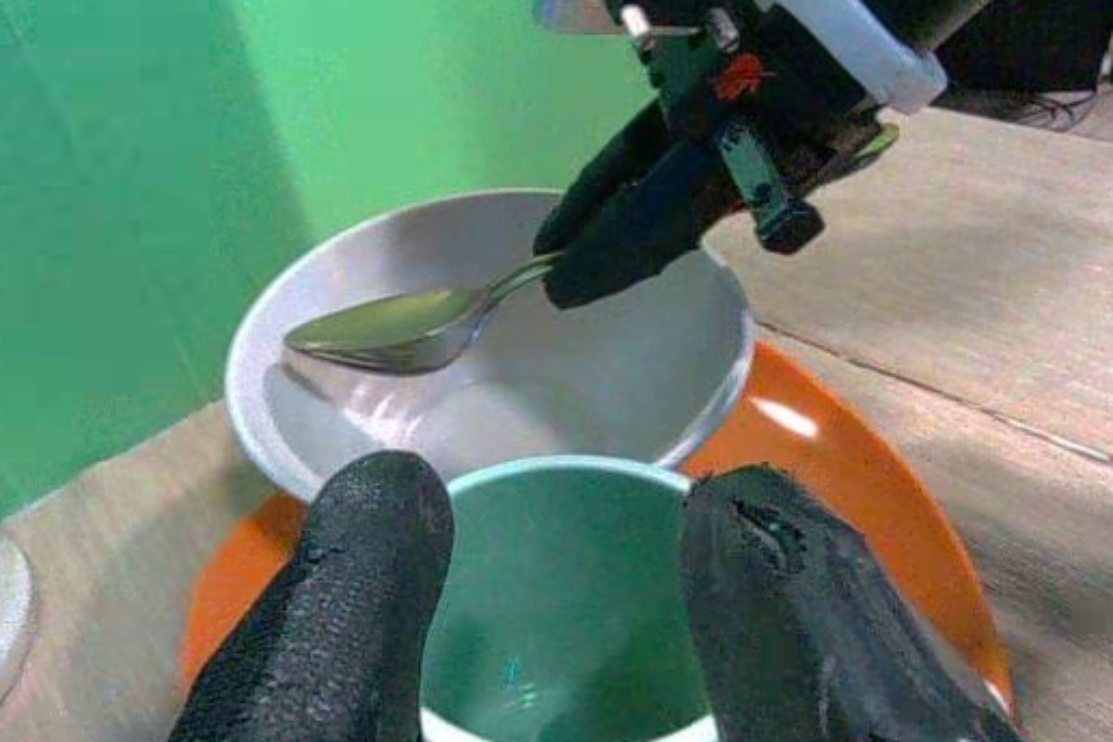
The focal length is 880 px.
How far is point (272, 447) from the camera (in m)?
0.250
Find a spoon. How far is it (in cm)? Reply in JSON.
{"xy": [402, 335], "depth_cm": 29.9}
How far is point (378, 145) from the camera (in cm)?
39.1
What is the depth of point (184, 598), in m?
0.308
